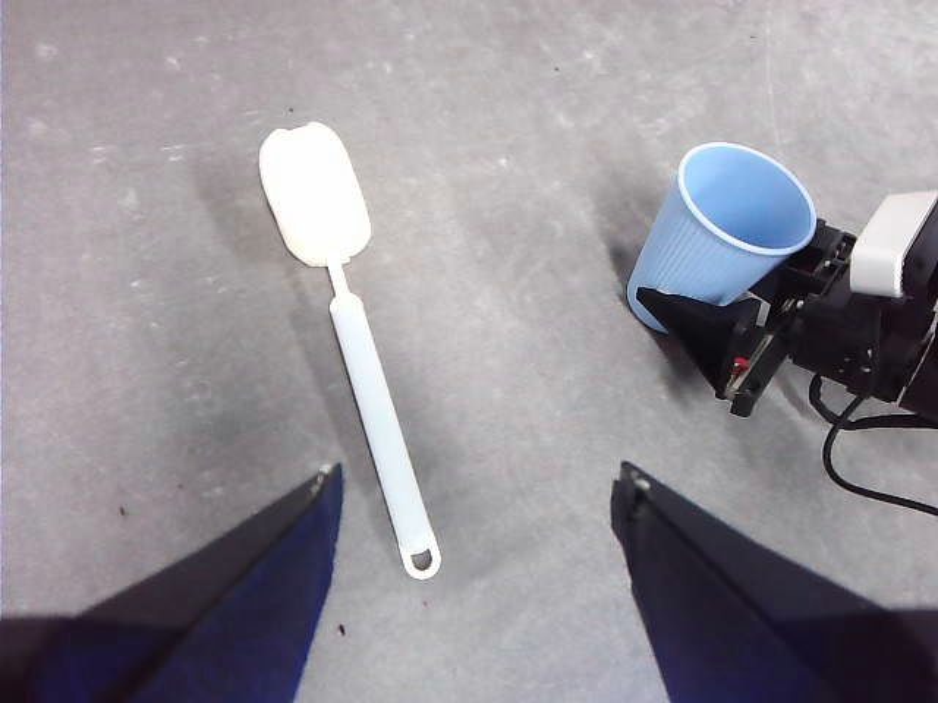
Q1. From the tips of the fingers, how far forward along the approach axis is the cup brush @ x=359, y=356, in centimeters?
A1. 23.9 centimeters

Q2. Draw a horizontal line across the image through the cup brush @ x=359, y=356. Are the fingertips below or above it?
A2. Below

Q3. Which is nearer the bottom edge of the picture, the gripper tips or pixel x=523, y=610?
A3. Pixel x=523, y=610

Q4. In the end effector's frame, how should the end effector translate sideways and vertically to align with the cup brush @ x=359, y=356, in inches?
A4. Left: 2.7 inches, then down: 2.5 inches

